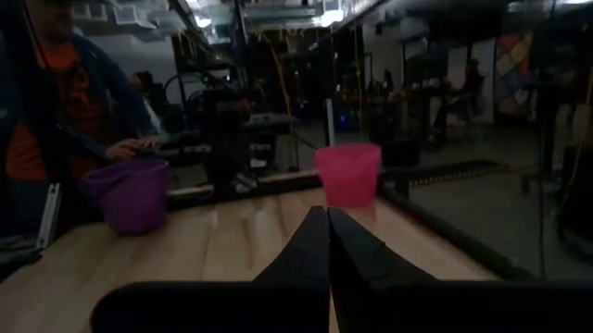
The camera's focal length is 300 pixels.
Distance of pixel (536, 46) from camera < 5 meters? Yep
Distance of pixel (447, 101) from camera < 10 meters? Yep
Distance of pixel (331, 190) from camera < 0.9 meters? Yep
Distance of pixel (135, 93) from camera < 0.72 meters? Nope
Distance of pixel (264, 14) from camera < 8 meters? Yep
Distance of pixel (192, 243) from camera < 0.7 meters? Yep
